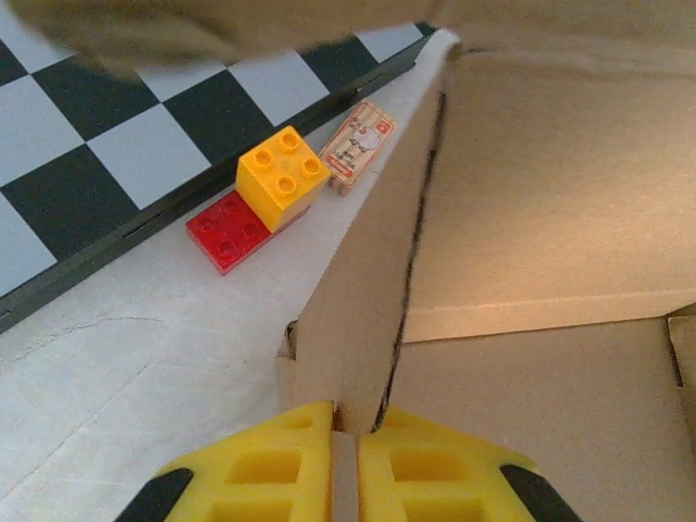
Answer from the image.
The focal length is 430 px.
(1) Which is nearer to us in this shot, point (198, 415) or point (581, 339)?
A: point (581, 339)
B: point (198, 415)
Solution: B
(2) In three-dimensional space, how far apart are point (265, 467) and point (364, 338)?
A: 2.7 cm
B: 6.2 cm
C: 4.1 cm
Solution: A
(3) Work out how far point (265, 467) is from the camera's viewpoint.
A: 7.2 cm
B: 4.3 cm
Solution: A
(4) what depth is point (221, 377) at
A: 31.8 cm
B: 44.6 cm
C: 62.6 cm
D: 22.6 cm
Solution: D
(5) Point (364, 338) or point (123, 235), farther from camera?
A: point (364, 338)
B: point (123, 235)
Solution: B
